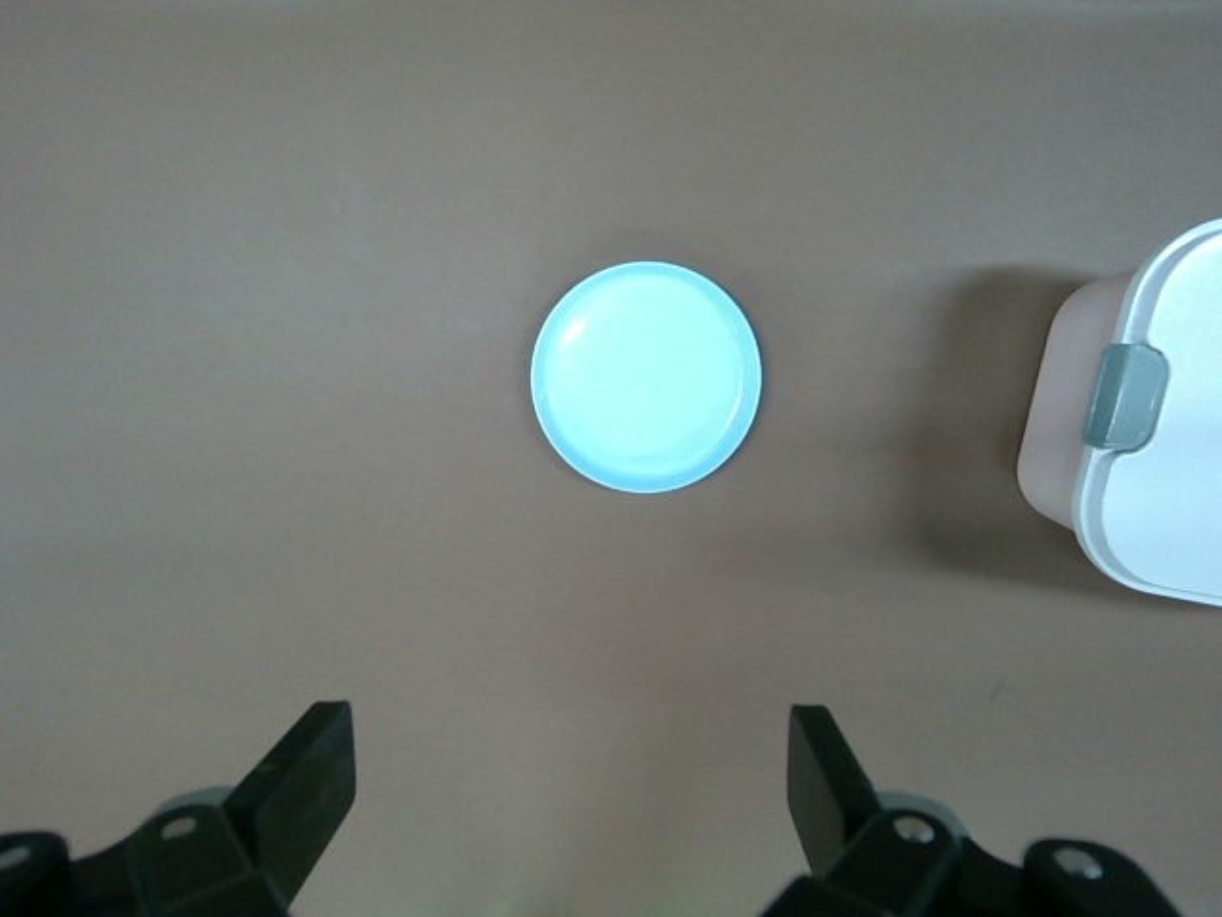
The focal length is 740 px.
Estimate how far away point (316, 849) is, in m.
0.13
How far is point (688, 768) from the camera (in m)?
0.67
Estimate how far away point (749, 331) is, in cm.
59.2
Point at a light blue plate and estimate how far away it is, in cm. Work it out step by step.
Position in the image: (646, 377)
Edges: (531, 377), (760, 377)
Apparent size = 760 - 531 = 229 px
Physical size ≈ 18.6 cm
Depth = focal length × physical size / apparent size = 740 × 18.6 / 229 = 60.1 cm
